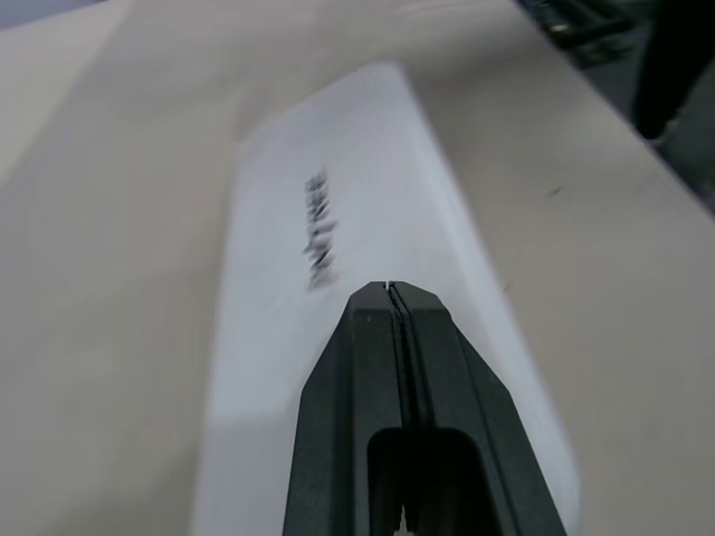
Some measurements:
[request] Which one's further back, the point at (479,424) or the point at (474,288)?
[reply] The point at (474,288) lies farther out.
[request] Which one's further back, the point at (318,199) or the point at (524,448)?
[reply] The point at (318,199) lies farther out.
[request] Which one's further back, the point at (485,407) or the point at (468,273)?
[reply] The point at (468,273) lies farther out.
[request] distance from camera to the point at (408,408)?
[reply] Looks like 63 mm.
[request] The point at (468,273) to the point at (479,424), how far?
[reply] 57 mm
